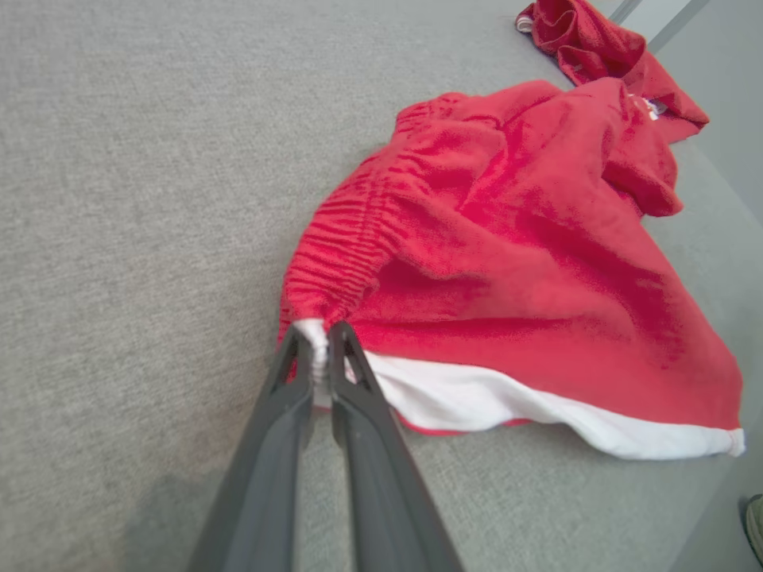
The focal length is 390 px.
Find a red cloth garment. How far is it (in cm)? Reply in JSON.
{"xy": [483, 259], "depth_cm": 13.7}
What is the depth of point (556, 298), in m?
0.156
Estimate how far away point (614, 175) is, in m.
0.232
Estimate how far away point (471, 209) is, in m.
0.160
